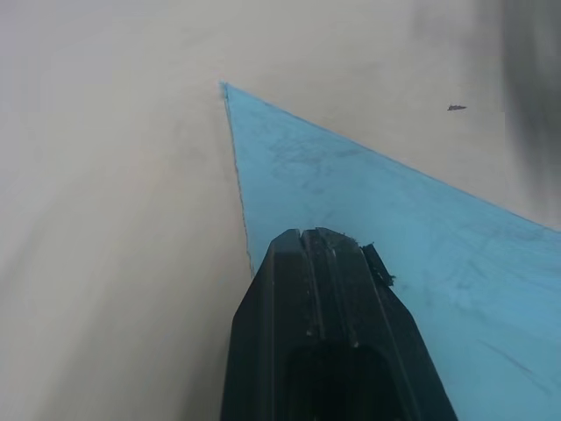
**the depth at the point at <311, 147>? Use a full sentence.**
From the look of it, the point at <311, 147> is 124mm from the camera.

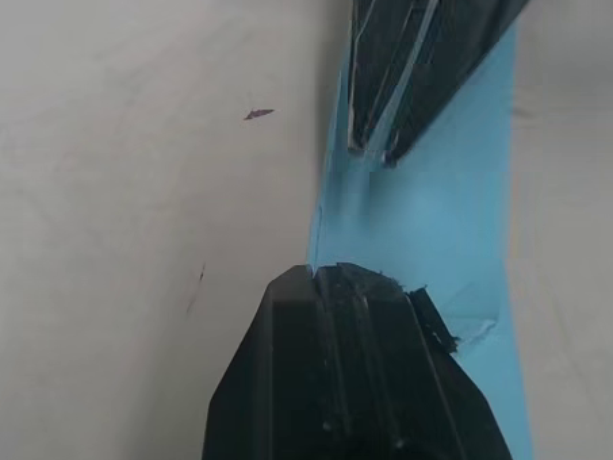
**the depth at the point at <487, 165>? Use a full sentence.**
From the look of it, the point at <487, 165> is 120mm from the camera.

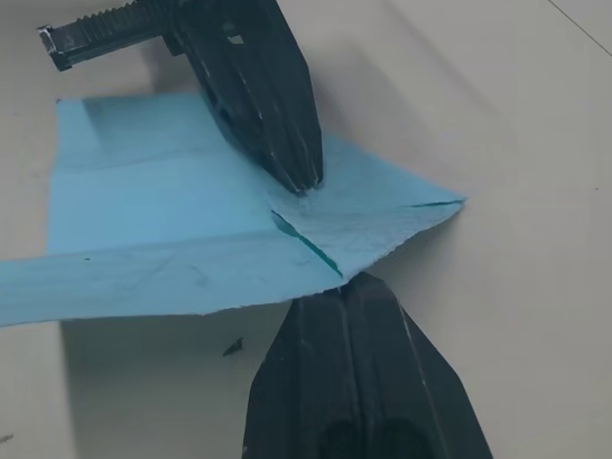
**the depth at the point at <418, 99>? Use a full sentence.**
From the look of it, the point at <418, 99> is 193mm from the camera.

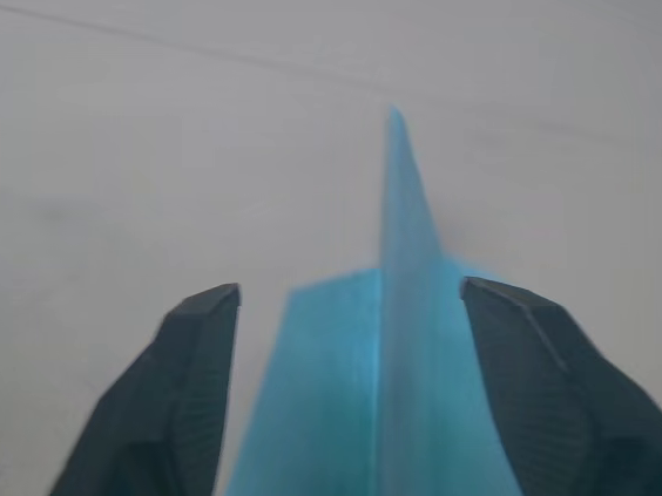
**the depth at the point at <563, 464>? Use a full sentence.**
From the look of it, the point at <563, 464> is 64mm from the camera.

